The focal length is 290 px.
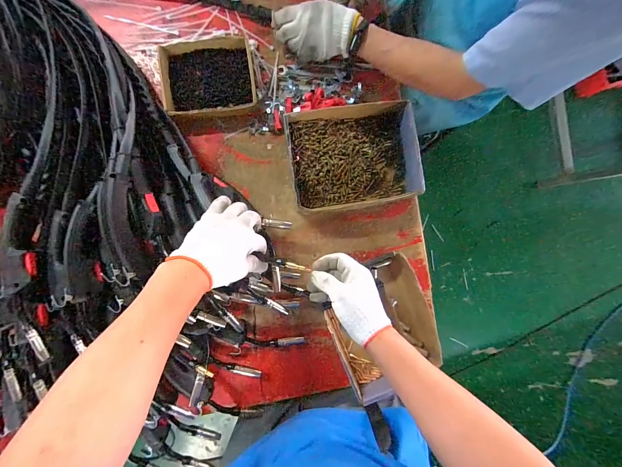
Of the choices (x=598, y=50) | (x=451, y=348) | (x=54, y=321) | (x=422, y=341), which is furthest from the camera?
(x=451, y=348)

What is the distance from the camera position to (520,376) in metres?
1.42

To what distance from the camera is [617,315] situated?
1.52 metres

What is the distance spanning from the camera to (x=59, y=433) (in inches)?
8.80

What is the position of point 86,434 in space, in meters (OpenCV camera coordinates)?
(-0.184, 0.165, 0.237)

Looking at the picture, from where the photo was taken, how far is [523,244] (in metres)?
1.48

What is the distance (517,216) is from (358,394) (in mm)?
1386

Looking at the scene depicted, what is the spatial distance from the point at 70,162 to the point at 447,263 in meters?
1.47

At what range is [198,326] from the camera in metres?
0.53

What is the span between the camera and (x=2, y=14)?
510 mm

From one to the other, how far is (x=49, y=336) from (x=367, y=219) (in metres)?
0.62

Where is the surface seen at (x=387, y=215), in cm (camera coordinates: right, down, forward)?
(16.3, -3.9, 61.9)

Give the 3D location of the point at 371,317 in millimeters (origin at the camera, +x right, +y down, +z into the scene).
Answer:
(86, 119, 408)

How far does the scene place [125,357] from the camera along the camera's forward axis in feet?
0.90

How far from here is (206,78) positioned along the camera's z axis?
1.910ft

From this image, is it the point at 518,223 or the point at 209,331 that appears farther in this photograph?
the point at 518,223

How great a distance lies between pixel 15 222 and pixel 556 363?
6.847 feet

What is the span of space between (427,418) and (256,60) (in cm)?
68.1

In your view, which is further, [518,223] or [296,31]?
[518,223]

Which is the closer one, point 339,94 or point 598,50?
point 598,50

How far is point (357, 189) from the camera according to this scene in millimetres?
599

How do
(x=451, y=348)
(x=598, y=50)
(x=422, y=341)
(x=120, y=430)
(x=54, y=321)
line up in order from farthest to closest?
(x=451, y=348) → (x=422, y=341) → (x=54, y=321) → (x=598, y=50) → (x=120, y=430)

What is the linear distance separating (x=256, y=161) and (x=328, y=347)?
417mm
